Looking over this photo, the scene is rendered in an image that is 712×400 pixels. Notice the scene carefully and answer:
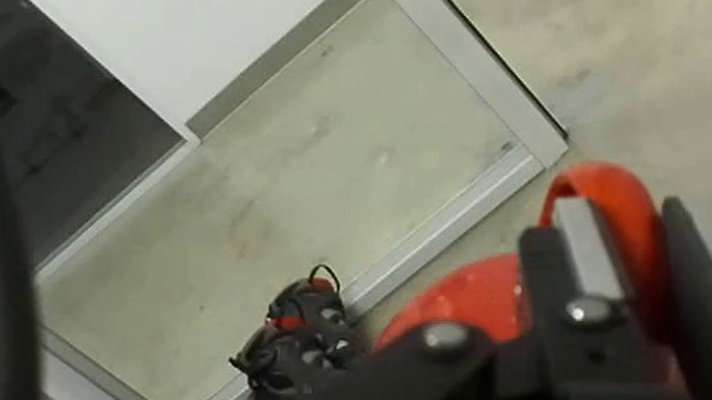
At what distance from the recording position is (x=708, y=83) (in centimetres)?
196.3

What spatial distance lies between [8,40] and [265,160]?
1.00 m

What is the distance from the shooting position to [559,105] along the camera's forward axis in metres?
2.33

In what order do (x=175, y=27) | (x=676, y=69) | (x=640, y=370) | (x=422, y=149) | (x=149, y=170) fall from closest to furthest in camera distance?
(x=640, y=370)
(x=676, y=69)
(x=422, y=149)
(x=175, y=27)
(x=149, y=170)

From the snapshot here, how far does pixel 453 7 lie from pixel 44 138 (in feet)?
6.96

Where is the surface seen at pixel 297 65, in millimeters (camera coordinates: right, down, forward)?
(-206, -485, 3590)

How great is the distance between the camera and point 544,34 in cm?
263.1

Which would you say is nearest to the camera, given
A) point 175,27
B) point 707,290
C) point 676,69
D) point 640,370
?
point 640,370

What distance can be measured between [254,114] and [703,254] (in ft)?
11.54

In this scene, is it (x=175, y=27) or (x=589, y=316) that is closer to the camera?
(x=589, y=316)

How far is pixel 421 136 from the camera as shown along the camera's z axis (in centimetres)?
262.0

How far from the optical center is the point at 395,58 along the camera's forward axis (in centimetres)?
301.1

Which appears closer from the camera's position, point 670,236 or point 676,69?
point 670,236

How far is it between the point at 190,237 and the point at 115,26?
767 mm

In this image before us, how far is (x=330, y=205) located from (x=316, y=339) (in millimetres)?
681

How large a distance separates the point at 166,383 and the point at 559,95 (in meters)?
1.29

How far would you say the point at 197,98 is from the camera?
357.4 centimetres

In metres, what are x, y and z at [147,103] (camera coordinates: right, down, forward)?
(-0.735, -0.346, 3.602)

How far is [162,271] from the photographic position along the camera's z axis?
3278mm

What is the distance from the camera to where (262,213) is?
302.7 centimetres

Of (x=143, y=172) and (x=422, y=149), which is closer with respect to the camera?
(x=422, y=149)

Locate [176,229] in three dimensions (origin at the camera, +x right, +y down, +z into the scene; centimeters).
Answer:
(-59.5, 9.7, 342.2)

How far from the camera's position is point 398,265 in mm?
2263
